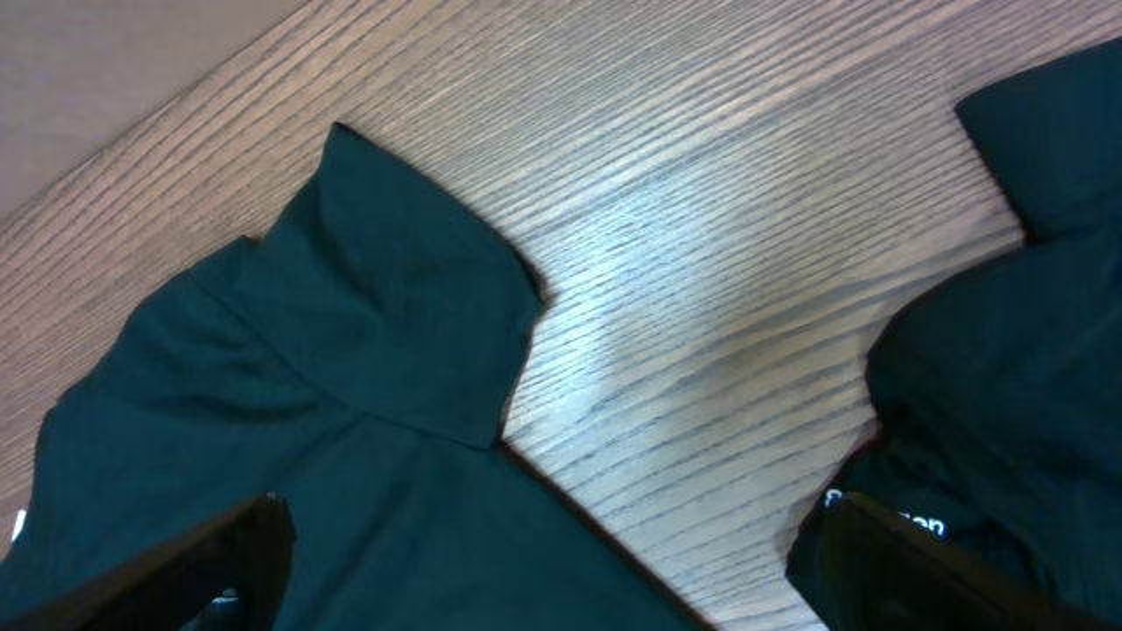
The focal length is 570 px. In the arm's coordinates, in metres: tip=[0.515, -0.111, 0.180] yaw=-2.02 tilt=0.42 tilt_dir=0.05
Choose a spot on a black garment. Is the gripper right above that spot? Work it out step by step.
Black garment: at (991, 461)
Where the gripper would land: (637, 363)
Gap right in the image ≈ 0.145 m
Gap up in the image ≈ -0.032 m
Image right, in the arm's axes = (cos(yaw), sin(yaw)) = (cos(-2.02), sin(-2.02)) = (-0.434, -0.901)
Image up, in the arm's axes = (-sin(yaw), cos(yaw)) = (0.901, -0.434)
Move = gap right × image right + gap up × image up = 0.145 × (-0.434, -0.901) + (-0.032) × (0.901, -0.434) = (-0.092, -0.117) m
Target = tip + move = (0.515, -0.111) + (-0.092, -0.117) = (0.423, -0.228) m
Length of the move = √((-0.092)² + (-0.117)²) = 0.149 m
Lined up (within 0.02 m)? 0.149 ≥ 0.02, so no
